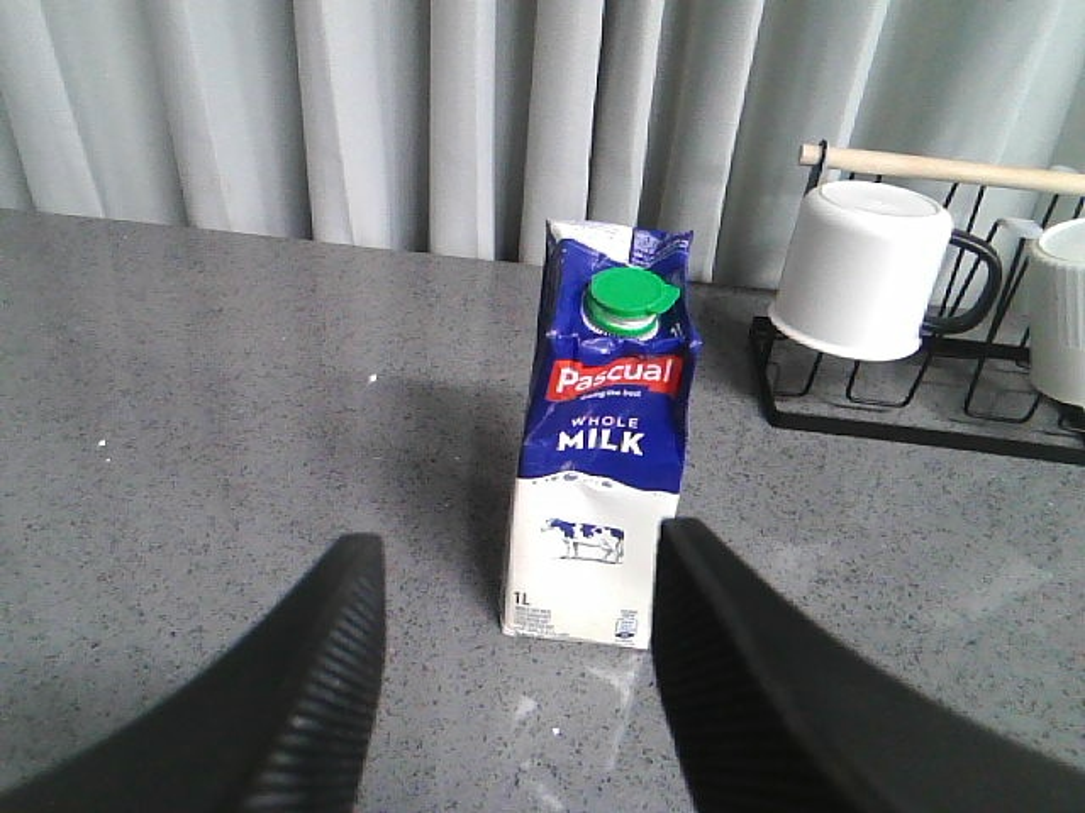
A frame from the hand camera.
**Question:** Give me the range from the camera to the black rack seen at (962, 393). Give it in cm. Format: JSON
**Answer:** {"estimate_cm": 62}

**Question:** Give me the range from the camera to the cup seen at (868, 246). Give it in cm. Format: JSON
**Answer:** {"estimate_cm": 49}

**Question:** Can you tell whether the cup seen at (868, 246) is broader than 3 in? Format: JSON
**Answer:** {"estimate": true}

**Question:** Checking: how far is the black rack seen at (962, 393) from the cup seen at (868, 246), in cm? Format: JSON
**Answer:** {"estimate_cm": 20}

